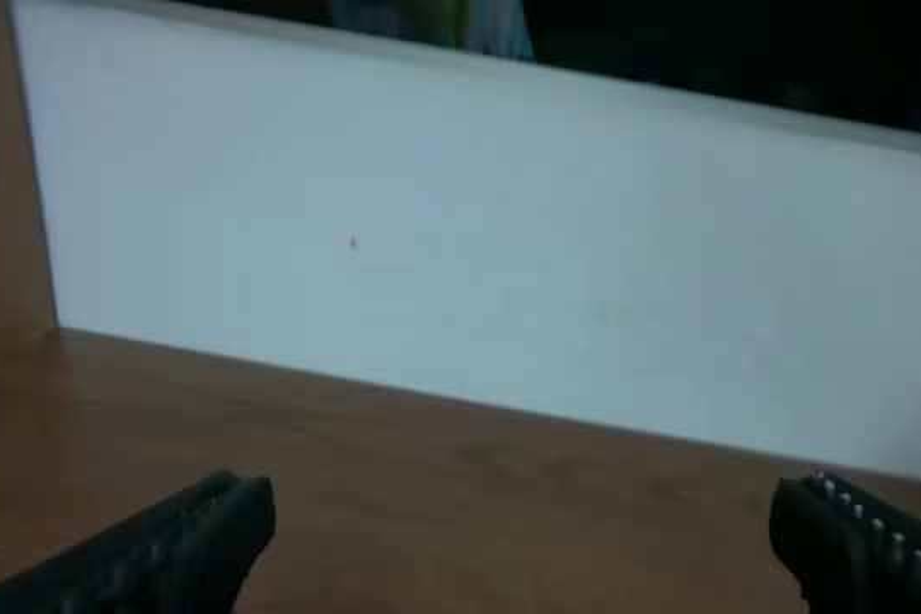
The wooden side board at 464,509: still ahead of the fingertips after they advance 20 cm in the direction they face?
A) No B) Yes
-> B
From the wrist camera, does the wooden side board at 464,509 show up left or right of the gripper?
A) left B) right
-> A
